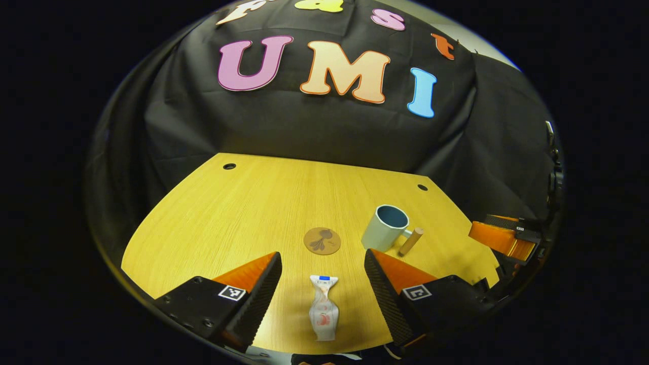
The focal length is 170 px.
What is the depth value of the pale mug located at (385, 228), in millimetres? ~277 millimetres
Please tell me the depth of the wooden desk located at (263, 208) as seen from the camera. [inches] ~15.8 inches
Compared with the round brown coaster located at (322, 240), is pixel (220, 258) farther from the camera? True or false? False
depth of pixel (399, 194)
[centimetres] ~57.3 centimetres
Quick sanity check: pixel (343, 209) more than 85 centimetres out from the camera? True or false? False
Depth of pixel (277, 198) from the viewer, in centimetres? ~44.9 centimetres
